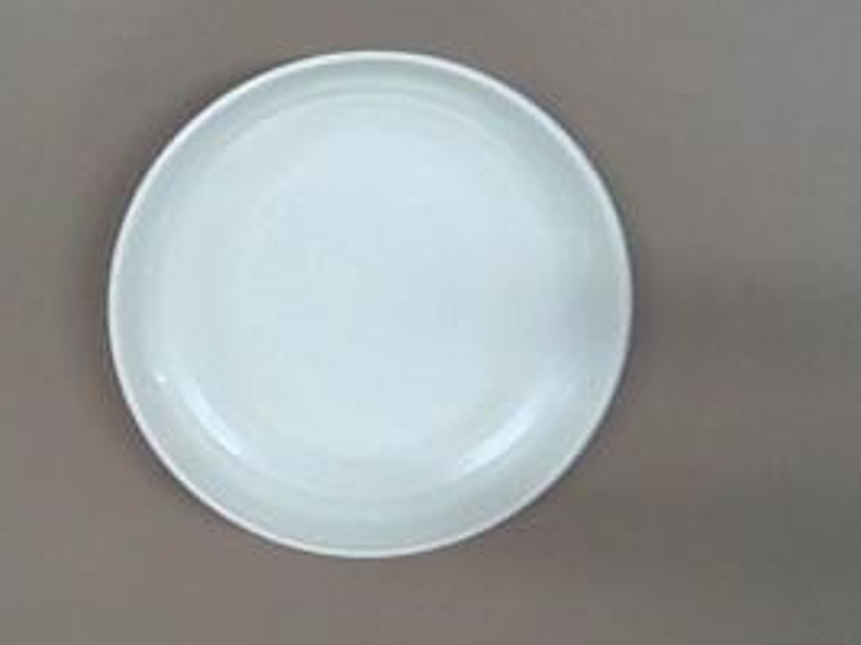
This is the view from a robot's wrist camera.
1. What does the beige plate measure across? Reply in plain English.
I'd estimate 199 mm.
